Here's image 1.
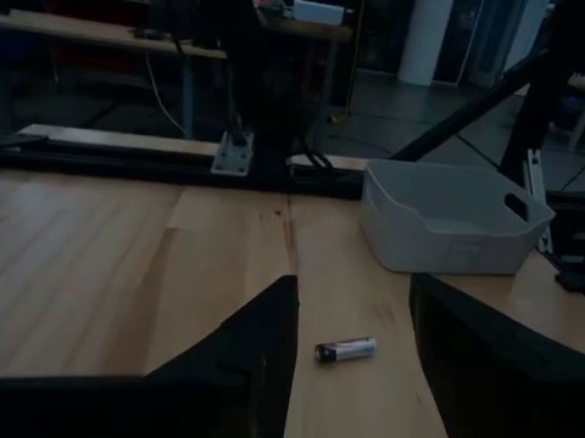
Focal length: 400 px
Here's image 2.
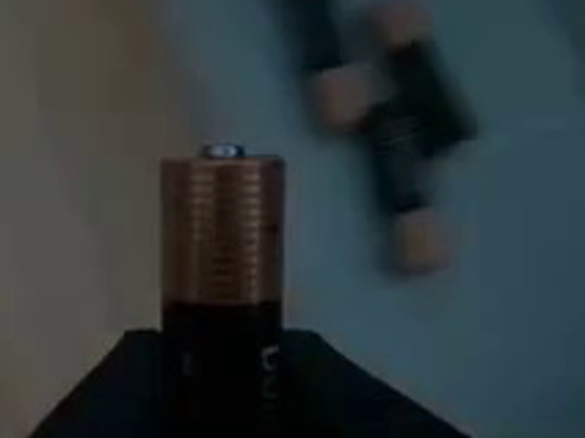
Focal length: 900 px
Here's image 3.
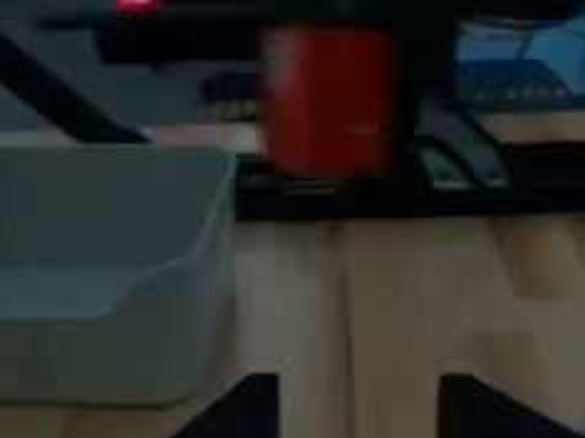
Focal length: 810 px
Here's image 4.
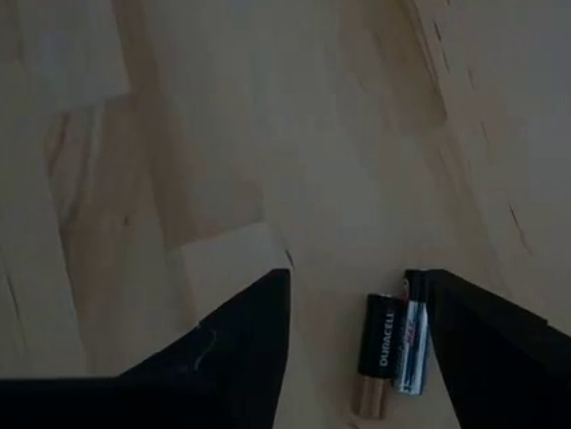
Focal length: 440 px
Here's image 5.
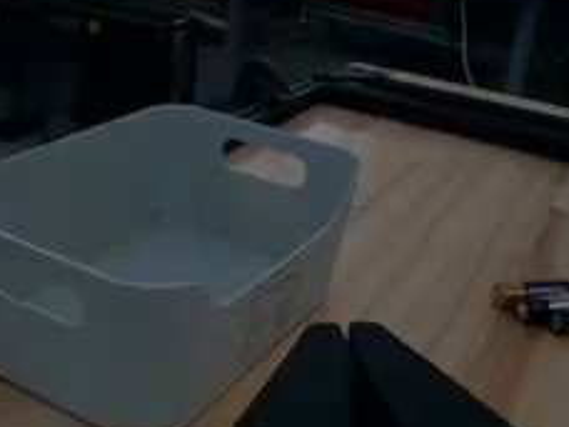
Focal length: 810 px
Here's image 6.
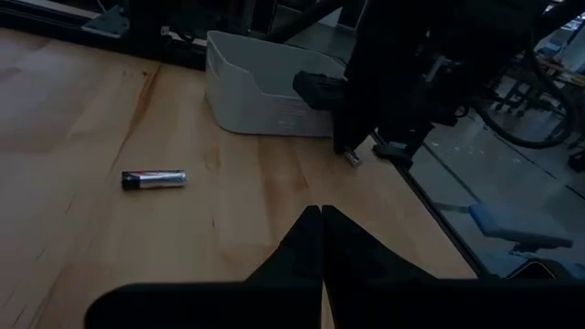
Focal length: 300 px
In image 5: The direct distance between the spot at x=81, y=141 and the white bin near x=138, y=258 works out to 8.0 cm.
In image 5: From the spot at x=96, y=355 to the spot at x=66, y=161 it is 14.1 cm.
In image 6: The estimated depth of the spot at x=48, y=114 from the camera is 28.4 cm.
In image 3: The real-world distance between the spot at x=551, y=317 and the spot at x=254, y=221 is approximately 20.9 cm.
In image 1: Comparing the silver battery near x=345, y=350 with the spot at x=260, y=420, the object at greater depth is the silver battery near x=345, y=350.
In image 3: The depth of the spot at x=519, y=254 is 49.5 cm.
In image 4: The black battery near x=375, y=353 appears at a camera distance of 17.0 cm.
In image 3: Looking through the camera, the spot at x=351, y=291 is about 46.7 cm away.
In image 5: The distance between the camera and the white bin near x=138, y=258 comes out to 47.3 cm.
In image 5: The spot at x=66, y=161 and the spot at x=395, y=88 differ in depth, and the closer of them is the spot at x=66, y=161.
